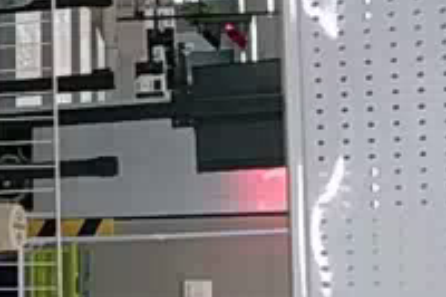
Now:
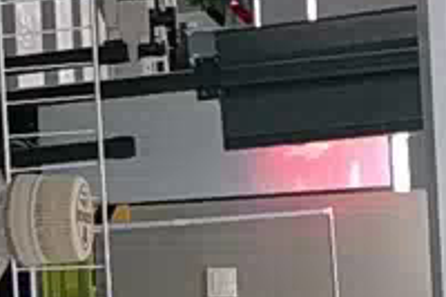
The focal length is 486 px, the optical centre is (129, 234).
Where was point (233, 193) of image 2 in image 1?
[211, 210]
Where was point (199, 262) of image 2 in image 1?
[177, 274]
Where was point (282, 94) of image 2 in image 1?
[247, 125]
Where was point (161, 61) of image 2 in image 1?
[158, 79]
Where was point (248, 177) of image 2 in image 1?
[225, 196]
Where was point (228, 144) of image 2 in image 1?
[200, 166]
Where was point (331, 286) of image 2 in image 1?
out of view
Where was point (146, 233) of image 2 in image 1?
[129, 246]
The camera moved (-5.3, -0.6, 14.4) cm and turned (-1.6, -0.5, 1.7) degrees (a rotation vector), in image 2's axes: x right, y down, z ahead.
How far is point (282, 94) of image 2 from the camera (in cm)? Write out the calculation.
In image 1: (247, 125)
Lens distortion: small
Without the rotation = (247, 125) rotated by (1.6, 0.5, -1.7) degrees = (249, 107)
Parallax in x = 249 − 282 = -33 px
Pixels from centre = 249 − 129 = 120 px
Depth = (focal length × move right − pixels from centre × move ahead) / parallax = (486 × (-5.3) − 120 × 14.4) / (-33) = (-2575.8 − 1728) / (-33) = -4303.8 / (-33) = 130.4 cm
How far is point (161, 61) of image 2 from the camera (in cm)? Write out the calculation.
In image 1: (158, 79)
Lens distortion: small
Without the rotation = (158, 79) rotated by (1.6, 0.5, -1.7) degrees = (158, 63)
Parallax in x = 158 − 161 = -3 px, too small to triangulate
Estimated depth ≈ 846.0 cm
